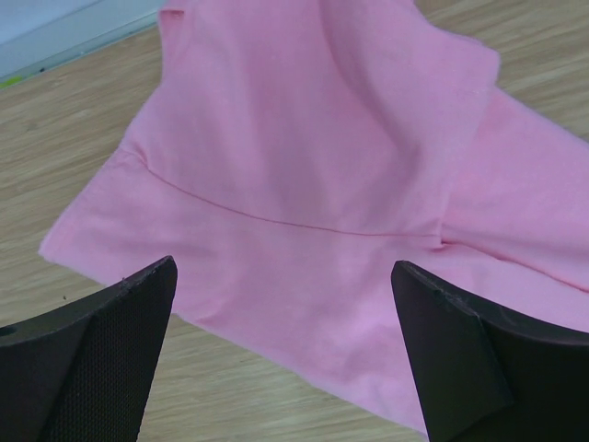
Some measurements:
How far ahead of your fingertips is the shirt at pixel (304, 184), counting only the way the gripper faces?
Around 8.3 centimetres

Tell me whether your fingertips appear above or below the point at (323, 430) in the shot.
Above

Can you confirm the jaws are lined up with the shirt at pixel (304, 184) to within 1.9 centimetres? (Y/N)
N

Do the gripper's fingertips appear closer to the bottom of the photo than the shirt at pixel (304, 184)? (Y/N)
Y

